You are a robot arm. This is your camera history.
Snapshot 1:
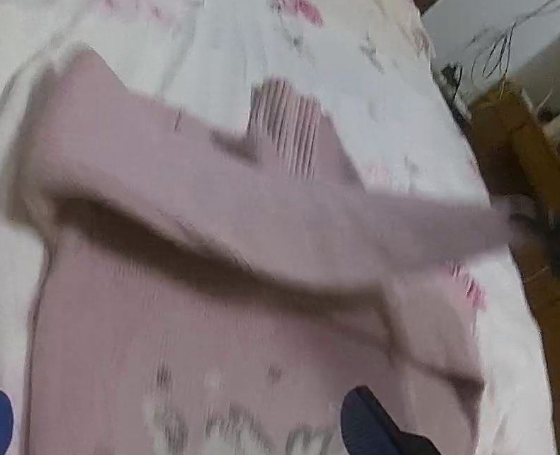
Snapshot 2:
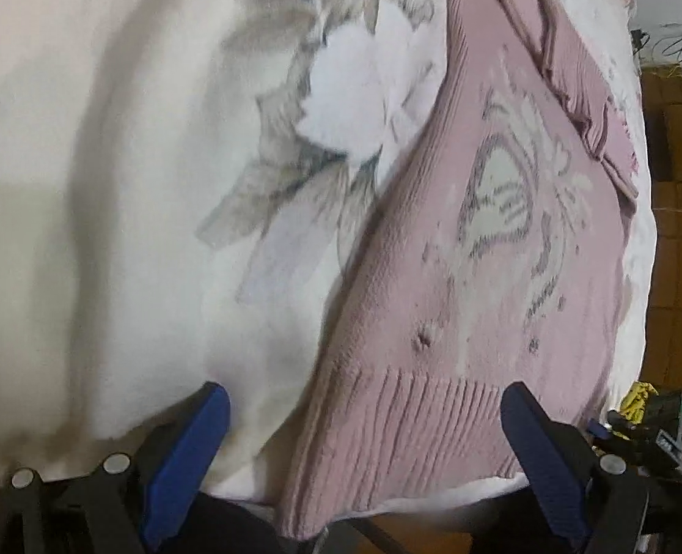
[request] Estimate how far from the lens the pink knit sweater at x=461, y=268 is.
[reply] About 0.163 meters
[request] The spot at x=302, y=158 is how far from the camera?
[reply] About 0.122 meters
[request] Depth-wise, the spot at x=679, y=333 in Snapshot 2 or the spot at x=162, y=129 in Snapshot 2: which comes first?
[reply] The spot at x=162, y=129 in Snapshot 2
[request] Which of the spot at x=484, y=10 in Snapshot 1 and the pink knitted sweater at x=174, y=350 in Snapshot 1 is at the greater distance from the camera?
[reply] The spot at x=484, y=10 in Snapshot 1
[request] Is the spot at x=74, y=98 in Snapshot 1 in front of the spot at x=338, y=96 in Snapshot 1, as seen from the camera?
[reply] Yes
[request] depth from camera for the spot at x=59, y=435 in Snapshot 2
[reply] About 0.083 meters
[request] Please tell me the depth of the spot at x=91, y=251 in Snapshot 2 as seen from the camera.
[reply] About 0.087 meters
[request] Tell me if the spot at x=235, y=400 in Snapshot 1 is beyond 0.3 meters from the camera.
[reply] No
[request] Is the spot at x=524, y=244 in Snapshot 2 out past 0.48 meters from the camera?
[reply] No
